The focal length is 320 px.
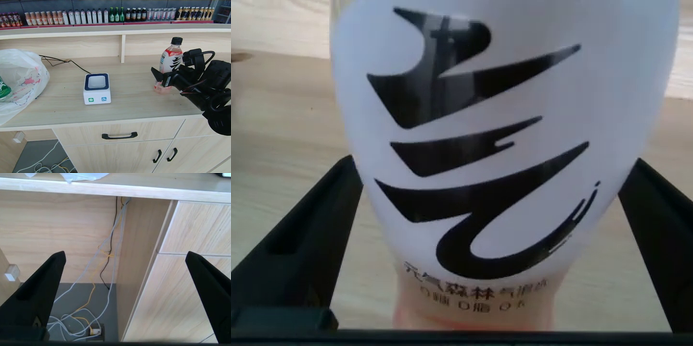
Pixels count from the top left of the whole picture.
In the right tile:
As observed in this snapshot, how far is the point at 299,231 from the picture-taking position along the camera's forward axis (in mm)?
83

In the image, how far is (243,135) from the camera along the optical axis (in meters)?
0.318

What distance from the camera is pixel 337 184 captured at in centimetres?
10.0

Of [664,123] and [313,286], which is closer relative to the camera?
[313,286]

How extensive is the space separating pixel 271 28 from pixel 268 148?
11.51 inches

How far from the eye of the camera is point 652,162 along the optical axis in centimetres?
28.9

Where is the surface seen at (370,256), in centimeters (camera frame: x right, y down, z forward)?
(-5.8, 5.4, 20.5)

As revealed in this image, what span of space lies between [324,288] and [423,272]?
30mm

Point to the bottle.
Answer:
(503,164)

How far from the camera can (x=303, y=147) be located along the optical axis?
30.1 cm

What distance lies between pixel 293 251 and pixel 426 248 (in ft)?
0.119

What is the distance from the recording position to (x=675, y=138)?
0.320 meters

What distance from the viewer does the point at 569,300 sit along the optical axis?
184 millimetres

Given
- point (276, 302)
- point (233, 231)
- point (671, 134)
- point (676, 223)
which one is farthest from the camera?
point (671, 134)

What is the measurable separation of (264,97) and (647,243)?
42.6 centimetres

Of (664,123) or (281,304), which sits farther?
(664,123)

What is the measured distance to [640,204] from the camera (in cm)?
10.1

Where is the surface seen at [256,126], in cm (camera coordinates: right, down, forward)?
(-21.3, -4.9, 33.1)
